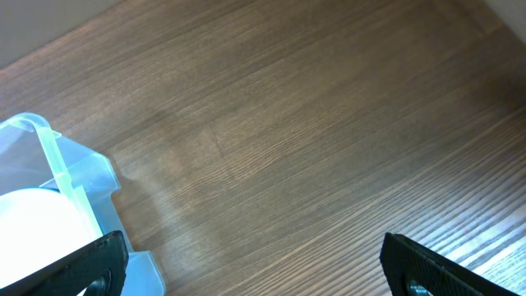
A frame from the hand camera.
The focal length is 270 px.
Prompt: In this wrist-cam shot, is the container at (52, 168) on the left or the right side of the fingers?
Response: left

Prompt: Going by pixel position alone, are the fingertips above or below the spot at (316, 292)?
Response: above

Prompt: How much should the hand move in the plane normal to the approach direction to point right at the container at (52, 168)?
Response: left by 21.7 cm / down by 6.2 cm

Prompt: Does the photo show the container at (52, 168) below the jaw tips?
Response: no

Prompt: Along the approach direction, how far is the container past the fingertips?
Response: 16.6 cm

